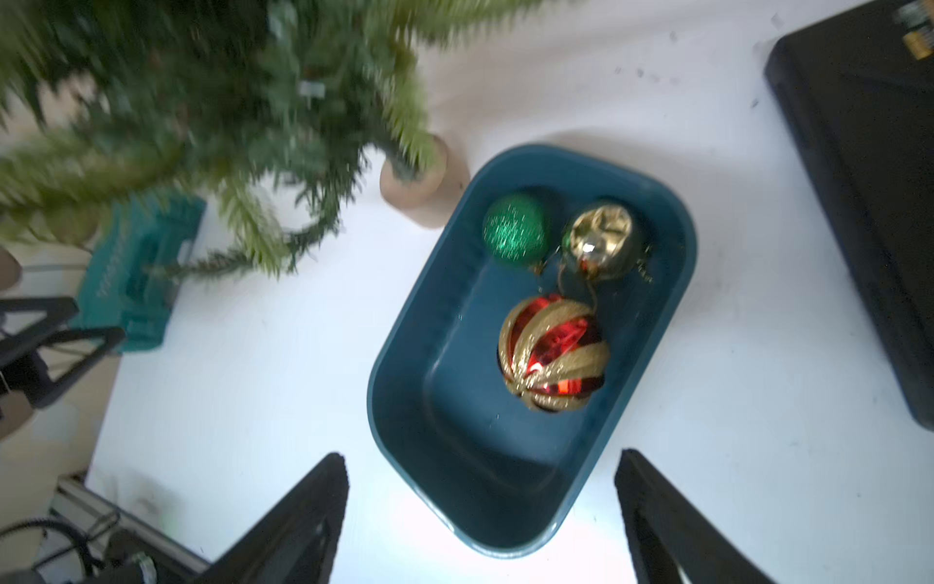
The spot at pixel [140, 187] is 227 mm above the work surface.
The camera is 279 mm above the work surface.
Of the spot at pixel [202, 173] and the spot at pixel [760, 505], the spot at pixel [202, 173] is higher.
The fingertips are 183 mm off the work surface.
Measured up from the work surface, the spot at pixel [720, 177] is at 0 mm.
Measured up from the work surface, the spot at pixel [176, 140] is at 225 mm.
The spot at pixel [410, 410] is 16 mm above the work surface.
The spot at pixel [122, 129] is 237 mm above the work surface.
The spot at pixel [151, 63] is 236 mm above the work surface.
